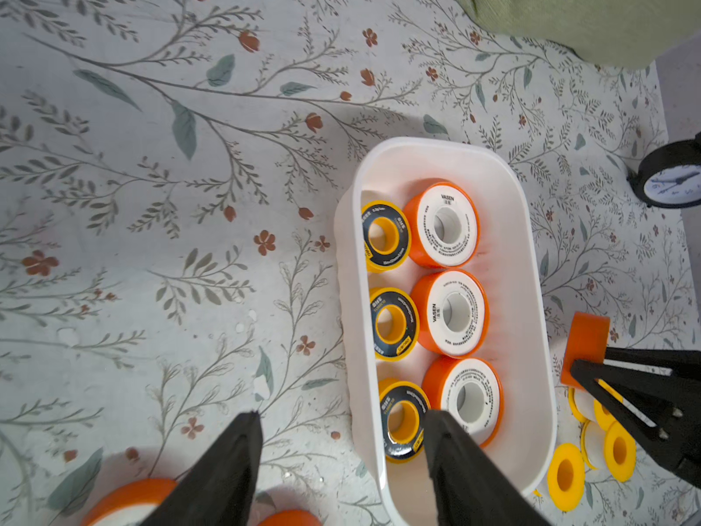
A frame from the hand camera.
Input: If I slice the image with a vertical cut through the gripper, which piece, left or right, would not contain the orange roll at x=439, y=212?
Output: left
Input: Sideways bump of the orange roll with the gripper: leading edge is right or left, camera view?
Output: right
